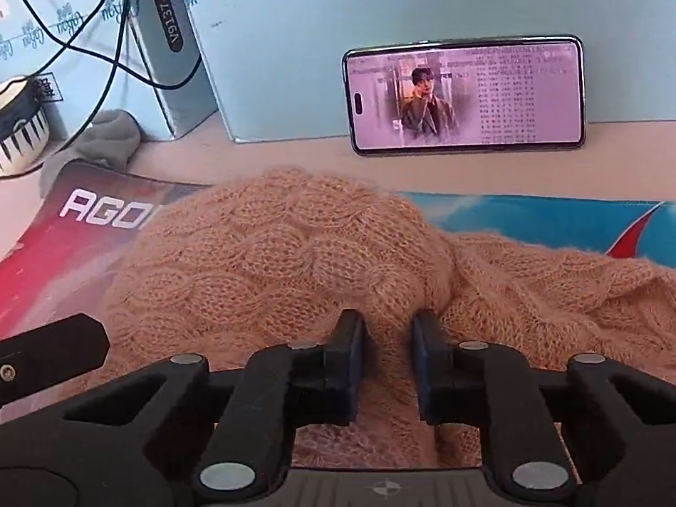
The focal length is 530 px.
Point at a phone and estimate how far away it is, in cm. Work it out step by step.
Position in the image: (465, 95)
Edge pixels: (346, 100), (584, 91)
Size in pixels = sqrt((584 - 346)^2 + (100 - 91)^2) = 238 px
Physical size ≈ 16.3 cm
Depth = focal length * physical size / size in pixels = 530 * 16.3 / 238 = 36.3 cm
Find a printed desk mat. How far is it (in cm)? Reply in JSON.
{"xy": [650, 227], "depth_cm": 26.2}
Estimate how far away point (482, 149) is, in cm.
35.6
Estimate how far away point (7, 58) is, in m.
0.513
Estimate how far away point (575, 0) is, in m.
0.310
